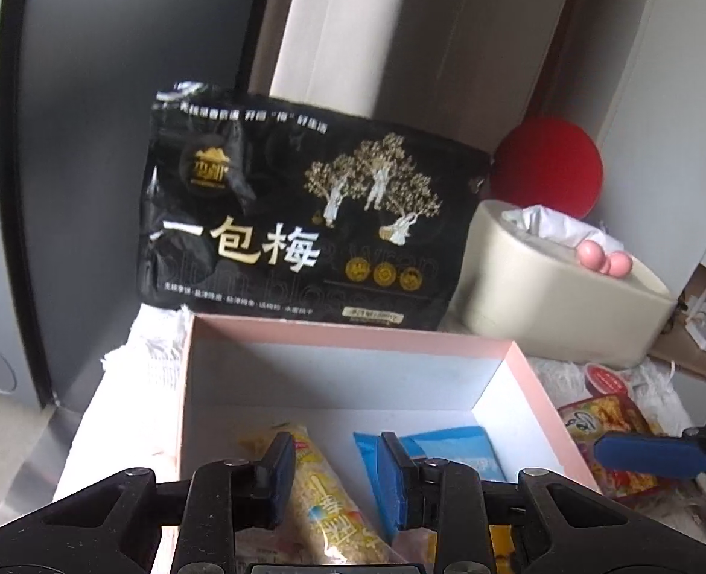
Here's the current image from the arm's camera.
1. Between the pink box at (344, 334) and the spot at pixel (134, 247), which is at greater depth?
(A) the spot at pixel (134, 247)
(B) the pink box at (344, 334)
A
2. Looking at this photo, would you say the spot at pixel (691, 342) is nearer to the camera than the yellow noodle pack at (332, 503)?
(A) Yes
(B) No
B
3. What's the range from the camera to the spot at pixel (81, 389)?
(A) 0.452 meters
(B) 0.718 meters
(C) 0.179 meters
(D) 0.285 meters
B
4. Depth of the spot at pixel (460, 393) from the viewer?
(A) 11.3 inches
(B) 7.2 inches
A
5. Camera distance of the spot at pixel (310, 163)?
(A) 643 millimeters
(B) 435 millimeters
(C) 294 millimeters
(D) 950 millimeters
C
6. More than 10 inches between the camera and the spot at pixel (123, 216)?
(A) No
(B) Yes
B
